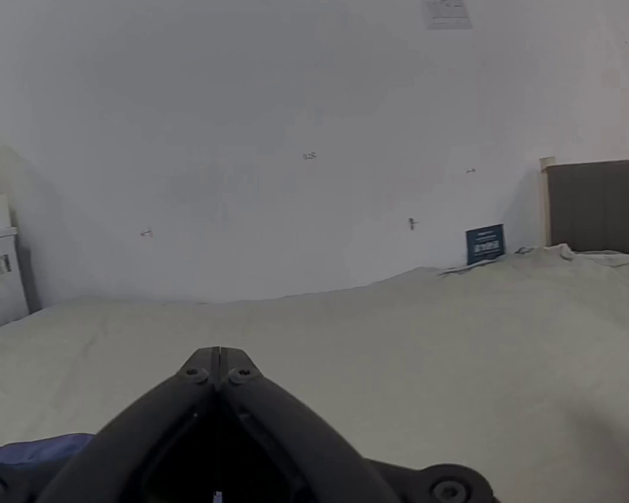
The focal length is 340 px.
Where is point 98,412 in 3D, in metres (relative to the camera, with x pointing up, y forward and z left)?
(-0.303, 0.474, 0.354)

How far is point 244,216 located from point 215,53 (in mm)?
620

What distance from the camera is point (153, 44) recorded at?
1.022 metres

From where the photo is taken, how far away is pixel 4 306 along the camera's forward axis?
2.992ft

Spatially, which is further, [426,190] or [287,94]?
[426,190]

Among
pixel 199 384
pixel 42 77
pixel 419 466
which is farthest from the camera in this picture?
pixel 42 77

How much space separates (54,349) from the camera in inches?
27.03

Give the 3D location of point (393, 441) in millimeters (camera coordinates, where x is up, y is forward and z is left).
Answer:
(-264, 432, -124)

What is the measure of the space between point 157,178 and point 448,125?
1.107 metres

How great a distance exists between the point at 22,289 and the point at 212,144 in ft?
3.319

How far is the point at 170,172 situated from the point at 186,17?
0.626 metres

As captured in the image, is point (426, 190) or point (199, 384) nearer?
point (199, 384)

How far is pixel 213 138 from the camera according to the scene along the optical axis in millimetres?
1114

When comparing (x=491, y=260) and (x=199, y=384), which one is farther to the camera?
(x=491, y=260)

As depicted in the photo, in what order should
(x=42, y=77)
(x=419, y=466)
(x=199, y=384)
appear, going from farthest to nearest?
(x=42, y=77) → (x=419, y=466) → (x=199, y=384)

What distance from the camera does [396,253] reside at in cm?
123.4

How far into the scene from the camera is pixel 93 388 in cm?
54.5

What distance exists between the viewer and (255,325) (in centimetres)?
89.1

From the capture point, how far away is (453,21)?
1.098m

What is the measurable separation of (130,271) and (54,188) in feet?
1.643

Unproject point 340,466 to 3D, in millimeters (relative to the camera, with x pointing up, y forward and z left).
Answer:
(-44, 62, -8)

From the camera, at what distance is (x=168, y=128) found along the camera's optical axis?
109.3 centimetres

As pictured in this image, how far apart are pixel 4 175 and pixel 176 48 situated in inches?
40.04
